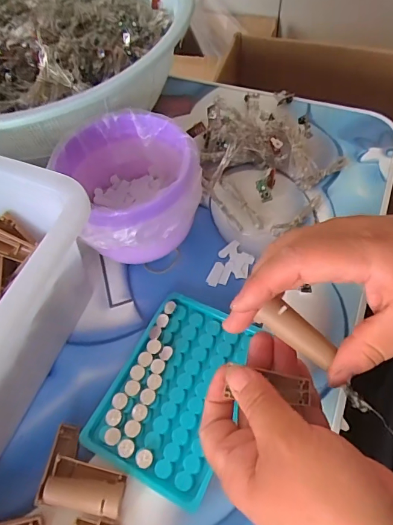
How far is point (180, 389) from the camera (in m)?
0.291
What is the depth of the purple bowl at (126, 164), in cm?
33.6
